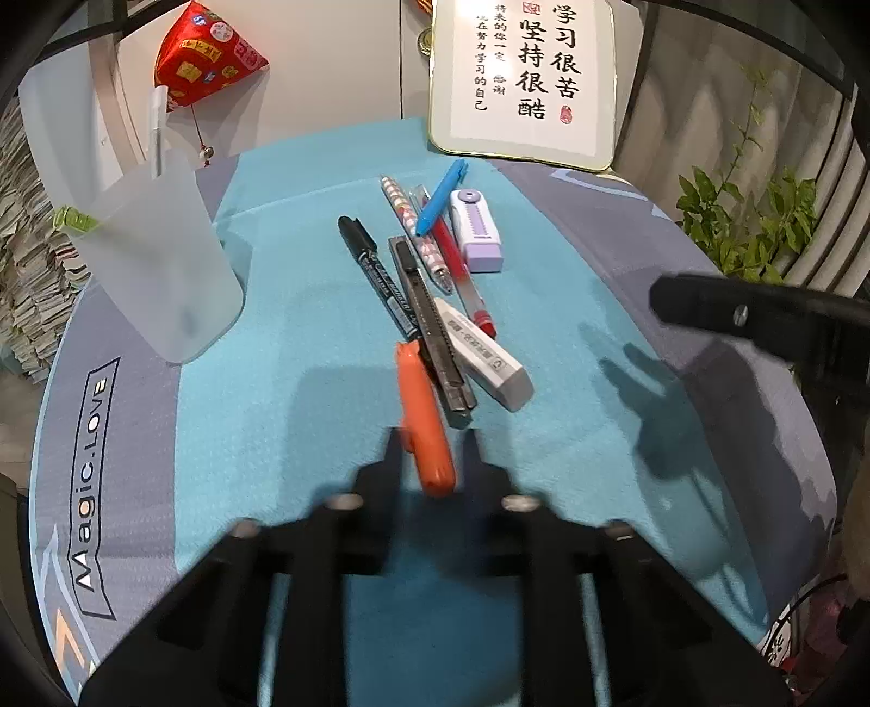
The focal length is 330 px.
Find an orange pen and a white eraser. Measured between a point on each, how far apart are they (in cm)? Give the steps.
Orange pen: at (424, 422), depth ≈ 12.0 cm
White eraser: at (484, 354), depth ≈ 13.9 cm
Offset in the image plane ≈ 3.5 cm
Depth offset = 13.9 − 12.0 = 1.9 cm
Distance = √(offset in the image plane² + depth offset²) = √(3.5² + 1.9²) = 4.0 cm
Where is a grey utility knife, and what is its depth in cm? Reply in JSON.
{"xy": [433, 332], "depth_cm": 14.3}
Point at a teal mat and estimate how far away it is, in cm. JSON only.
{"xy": [305, 414], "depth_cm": 13.2}
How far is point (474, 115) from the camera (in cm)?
25.5
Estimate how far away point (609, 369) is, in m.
0.148
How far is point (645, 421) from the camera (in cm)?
13.2
